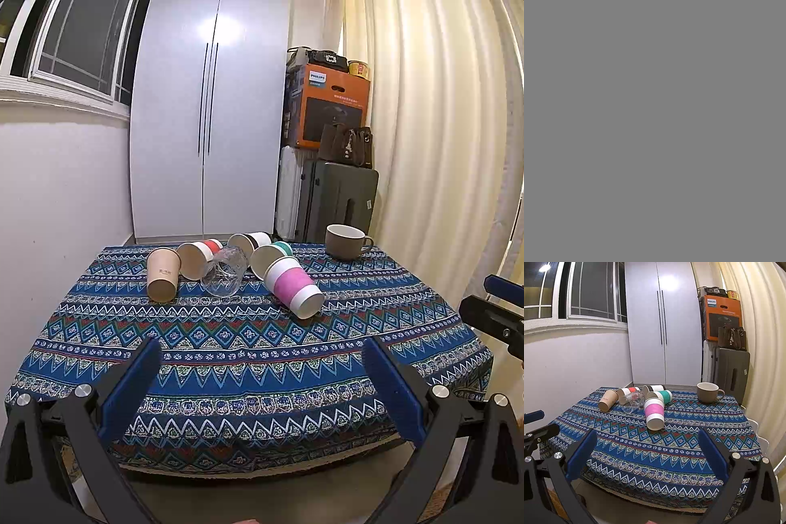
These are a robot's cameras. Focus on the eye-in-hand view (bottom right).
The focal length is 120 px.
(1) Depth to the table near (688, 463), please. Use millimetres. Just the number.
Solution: 250
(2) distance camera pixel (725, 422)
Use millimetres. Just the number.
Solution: 374
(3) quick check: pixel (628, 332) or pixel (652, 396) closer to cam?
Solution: pixel (652, 396)
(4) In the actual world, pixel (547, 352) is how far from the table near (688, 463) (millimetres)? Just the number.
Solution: 953
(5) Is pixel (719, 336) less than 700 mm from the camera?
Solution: no
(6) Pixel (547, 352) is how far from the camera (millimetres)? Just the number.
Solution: 558
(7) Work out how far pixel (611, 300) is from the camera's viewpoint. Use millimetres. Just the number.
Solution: 1154
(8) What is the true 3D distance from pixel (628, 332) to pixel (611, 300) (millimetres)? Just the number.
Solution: 564
